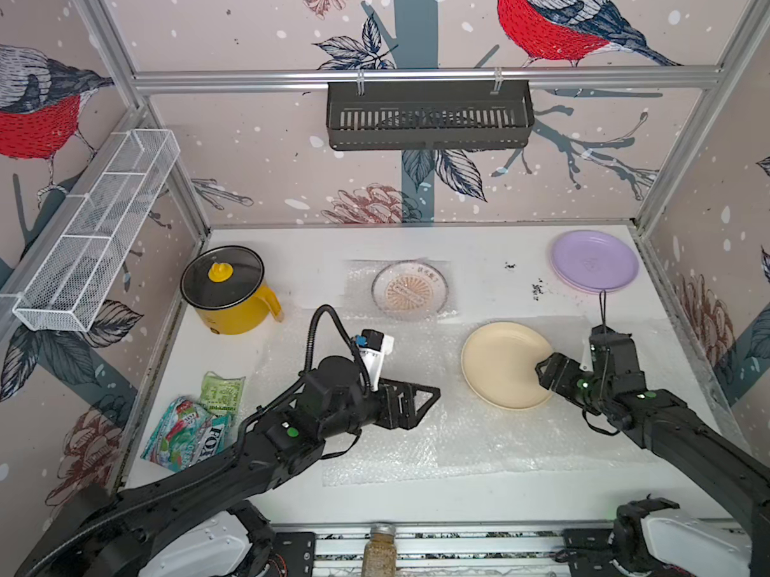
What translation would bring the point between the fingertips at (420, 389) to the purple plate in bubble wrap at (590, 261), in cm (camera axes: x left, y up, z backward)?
-43.7, 21.7, -35.8
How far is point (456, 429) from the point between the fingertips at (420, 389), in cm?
15.5
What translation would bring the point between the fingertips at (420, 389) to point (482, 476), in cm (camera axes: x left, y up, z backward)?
-11.4, -16.9, -4.9
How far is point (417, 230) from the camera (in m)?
1.261
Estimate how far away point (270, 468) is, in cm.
55.7
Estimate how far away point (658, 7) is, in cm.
86.9
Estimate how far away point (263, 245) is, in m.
1.202
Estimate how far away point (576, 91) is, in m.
1.003
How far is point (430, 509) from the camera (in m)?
0.800
